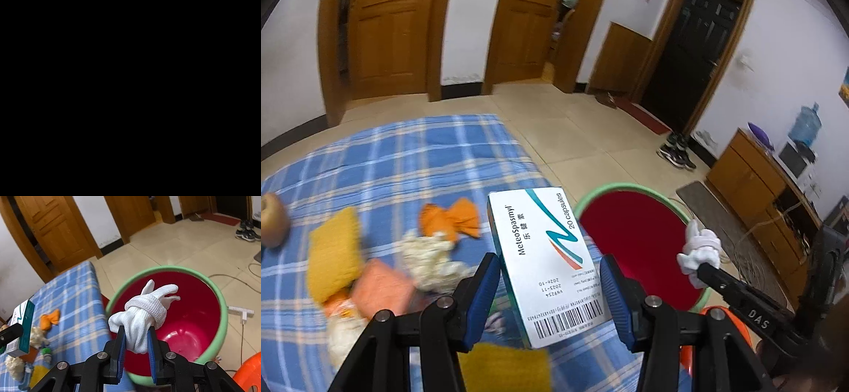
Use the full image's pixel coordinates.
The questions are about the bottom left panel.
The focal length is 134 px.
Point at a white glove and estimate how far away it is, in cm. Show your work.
Position in the image: (145, 312)
Endpoints: (126, 302), (162, 324)
Apparent span = sqrt((162 - 126)^2 + (324 - 302)^2) = 42 px
Physical span ≈ 4.0 cm
Distance from the camera = focal length * physical span / apparent span = 134 * 4.0 / 42 = 12.8 cm
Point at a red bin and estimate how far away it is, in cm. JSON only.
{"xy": [224, 318], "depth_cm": 16.3}
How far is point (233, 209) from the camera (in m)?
1.556
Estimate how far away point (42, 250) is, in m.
1.859
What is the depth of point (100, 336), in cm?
21.5
